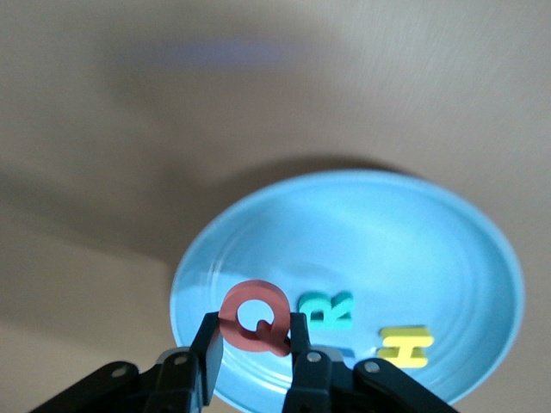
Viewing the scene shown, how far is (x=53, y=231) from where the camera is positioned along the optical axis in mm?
198

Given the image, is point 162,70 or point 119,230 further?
point 119,230

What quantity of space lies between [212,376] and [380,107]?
14.1 cm

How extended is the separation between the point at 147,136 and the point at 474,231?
17.4cm

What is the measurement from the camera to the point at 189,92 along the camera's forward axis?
16.0cm

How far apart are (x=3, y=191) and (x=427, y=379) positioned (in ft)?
0.953

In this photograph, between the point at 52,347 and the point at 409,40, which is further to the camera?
the point at 52,347

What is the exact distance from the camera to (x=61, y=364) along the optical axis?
9.98 inches

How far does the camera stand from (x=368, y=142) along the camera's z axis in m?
0.167

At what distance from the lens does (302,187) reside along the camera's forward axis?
160mm

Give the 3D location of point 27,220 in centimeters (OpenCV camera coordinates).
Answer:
(-14.8, 0.8, 19.6)

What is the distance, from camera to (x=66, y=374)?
0.259m

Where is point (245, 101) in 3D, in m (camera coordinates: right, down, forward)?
(-0.015, -0.051, 0.161)

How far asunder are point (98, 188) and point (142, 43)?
0.268ft

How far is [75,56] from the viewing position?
0.154 metres

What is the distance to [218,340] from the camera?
0.481ft

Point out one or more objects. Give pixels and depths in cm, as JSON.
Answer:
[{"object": "blue plate", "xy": [413, 224], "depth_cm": 18.1}]

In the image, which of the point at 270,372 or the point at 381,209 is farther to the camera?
the point at 270,372
